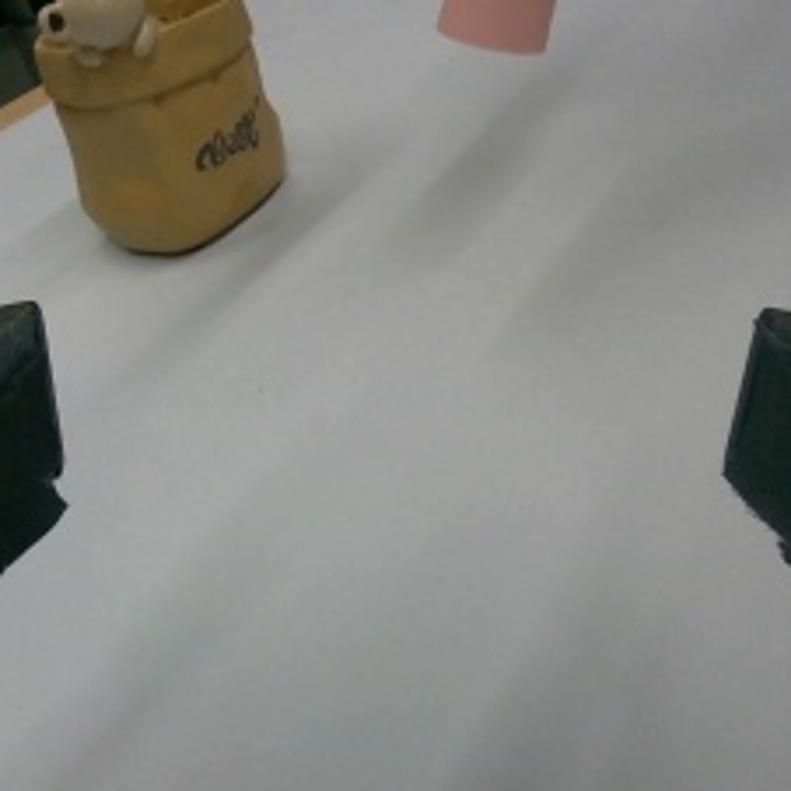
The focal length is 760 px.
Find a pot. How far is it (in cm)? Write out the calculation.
Position in the image: (169, 117)
Opposite edges: (59, 124), (256, 60)
Size in pixels = sqrt((256 - 59)^2 + (124 - 60)^2) = 207 px
Actual size ≈ 7.5 cm
Depth = focal length * actual size / size in pixels = 760 * 7.5 / 207 = 27.5 cm
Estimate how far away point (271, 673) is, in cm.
16.2
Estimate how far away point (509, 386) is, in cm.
21.0
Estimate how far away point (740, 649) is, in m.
0.146
